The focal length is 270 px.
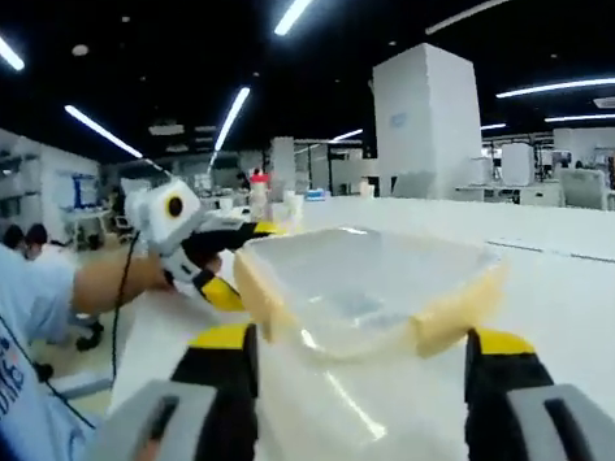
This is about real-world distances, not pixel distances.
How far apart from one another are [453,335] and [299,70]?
4.384 m

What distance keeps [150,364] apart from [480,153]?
3.903 metres

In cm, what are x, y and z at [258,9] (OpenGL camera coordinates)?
(-68.2, 234.6, -222.4)

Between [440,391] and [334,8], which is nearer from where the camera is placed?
[440,391]

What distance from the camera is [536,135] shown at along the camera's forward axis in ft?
13.187

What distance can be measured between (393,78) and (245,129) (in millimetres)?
3659

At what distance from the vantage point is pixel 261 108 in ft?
16.501

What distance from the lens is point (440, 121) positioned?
8.890ft

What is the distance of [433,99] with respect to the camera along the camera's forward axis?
104.40 inches

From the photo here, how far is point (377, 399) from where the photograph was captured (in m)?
0.143

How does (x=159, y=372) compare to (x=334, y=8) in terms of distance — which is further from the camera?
(x=334, y=8)

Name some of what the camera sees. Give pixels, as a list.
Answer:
- box [366,274]
- thin flat strip [600,260]

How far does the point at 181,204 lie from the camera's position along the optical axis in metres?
0.280

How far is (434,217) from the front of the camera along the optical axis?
0.754 meters

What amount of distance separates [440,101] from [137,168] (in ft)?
20.215

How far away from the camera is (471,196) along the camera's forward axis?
2.664 metres

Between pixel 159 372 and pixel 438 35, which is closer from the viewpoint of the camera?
pixel 159 372

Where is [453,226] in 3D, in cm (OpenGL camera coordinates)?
(35.4, 0.6, -60.2)
